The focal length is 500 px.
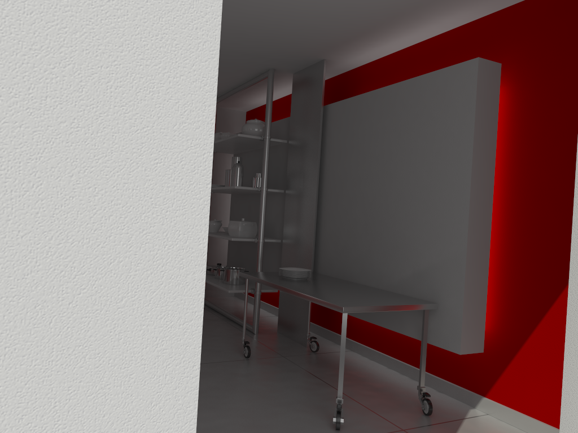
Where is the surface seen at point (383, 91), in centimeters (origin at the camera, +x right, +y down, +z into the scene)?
(72, -95, 382)

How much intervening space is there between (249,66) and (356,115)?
4.43 ft

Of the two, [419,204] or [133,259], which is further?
[419,204]

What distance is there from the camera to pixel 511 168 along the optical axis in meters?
3.13

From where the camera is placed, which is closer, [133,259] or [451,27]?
[133,259]

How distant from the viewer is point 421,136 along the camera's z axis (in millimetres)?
3424

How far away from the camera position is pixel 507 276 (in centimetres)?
311

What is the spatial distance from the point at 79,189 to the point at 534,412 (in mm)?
3017

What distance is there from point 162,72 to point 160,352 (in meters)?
0.43

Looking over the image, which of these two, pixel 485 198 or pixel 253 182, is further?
pixel 253 182

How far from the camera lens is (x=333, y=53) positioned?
4.33 m

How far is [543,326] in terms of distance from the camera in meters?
2.88

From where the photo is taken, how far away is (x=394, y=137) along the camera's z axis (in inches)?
145

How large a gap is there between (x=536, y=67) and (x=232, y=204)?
13.7 ft

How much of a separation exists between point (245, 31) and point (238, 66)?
98 cm

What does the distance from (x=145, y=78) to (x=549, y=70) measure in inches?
113

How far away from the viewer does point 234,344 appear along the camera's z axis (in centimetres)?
447

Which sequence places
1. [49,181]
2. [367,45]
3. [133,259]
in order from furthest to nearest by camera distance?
[367,45]
[133,259]
[49,181]

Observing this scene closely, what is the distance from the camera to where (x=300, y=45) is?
4.19 m

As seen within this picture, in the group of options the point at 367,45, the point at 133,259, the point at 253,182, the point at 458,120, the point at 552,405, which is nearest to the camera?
the point at 133,259

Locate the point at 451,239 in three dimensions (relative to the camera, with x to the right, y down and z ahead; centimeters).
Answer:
(102, 15, 313)

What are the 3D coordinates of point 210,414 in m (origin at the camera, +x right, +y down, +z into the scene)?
(-0.45, 1.15, 2.89)

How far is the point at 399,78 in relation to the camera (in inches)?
163
